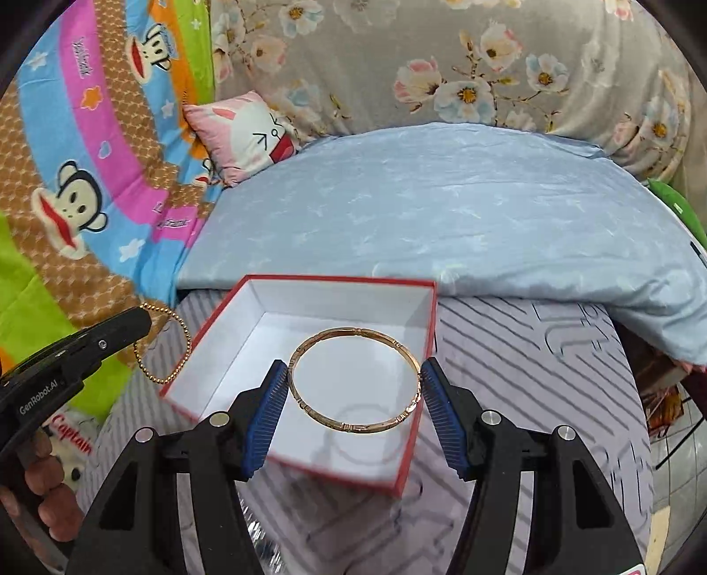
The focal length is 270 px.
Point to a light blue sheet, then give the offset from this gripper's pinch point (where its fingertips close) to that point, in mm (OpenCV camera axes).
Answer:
(442, 212), offset (136, -170, 273)

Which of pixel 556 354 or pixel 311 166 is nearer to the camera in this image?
pixel 556 354

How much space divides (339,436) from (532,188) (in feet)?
1.812

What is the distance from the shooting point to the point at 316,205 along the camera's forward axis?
50.5 cm

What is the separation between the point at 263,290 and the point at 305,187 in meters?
0.368

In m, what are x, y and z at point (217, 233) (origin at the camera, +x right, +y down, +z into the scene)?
(-0.287, -0.133, 0.507)

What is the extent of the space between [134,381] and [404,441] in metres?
0.384

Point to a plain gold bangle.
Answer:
(356,381)

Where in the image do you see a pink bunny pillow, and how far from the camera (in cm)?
[248, 133], 73.8 cm

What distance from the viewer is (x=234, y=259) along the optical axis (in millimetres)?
410

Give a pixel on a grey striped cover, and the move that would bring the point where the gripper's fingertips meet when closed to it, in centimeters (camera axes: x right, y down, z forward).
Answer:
(530, 376), offset (16.8, 4.0, 8.7)

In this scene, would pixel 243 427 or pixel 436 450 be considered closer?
pixel 243 427

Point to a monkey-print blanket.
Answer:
(89,177)

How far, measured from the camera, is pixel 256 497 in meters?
0.182

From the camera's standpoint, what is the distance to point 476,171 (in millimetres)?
529

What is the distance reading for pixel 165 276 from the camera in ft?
1.367

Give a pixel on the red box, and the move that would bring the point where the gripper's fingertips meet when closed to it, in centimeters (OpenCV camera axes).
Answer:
(258, 354), offset (-11.6, 3.0, 17.6)

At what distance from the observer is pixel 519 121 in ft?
2.309

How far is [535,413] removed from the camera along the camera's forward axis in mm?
189

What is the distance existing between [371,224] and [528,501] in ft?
1.320

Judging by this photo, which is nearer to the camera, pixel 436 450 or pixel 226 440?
pixel 226 440

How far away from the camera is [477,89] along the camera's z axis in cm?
66.4

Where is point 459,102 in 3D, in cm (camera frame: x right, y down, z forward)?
(36.6, -68.2, 73.0)
